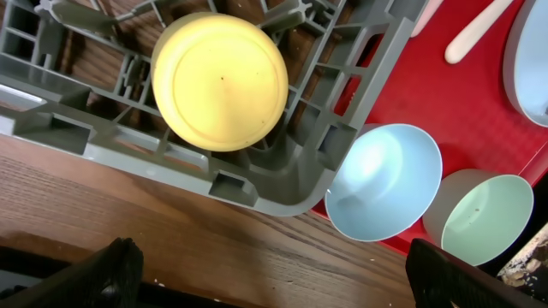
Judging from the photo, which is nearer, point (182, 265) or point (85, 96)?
point (85, 96)

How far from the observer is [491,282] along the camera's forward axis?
6.4 cm

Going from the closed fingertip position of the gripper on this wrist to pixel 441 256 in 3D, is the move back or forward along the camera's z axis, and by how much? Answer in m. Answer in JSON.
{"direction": "back", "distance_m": 0.018}

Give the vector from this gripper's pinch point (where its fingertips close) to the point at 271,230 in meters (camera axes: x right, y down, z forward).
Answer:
(-0.003, 0.048, 0.205)

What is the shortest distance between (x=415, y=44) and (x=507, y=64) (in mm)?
109

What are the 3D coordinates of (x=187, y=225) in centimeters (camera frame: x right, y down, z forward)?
(-8.7, 7.0, 27.6)

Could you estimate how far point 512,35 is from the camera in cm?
27.3

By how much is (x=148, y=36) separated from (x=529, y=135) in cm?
43.0

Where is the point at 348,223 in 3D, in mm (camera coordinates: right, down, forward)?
(72, 68, 275)

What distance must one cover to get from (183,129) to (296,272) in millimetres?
270

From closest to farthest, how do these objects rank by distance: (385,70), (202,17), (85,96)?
(202,17) → (385,70) → (85,96)

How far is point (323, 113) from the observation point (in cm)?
19.6

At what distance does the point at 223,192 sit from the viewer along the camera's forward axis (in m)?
0.166

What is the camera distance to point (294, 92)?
241 mm

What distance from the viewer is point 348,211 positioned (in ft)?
0.955

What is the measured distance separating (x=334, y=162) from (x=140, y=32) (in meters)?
0.173

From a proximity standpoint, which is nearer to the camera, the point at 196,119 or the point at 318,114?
the point at 196,119

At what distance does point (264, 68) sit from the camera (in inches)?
4.56

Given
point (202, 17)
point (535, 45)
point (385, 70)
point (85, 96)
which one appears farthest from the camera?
point (535, 45)

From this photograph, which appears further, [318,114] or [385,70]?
[318,114]

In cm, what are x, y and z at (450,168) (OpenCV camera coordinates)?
(20.7, 1.7, 32.5)

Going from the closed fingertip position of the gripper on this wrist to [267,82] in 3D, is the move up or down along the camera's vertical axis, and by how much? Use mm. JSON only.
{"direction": "up", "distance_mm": 64}

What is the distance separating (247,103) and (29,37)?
0.170m

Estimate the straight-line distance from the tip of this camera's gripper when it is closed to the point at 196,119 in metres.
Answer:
0.061

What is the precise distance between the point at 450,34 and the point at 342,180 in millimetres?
176

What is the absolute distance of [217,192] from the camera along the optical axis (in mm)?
164

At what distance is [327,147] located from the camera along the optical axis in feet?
0.608
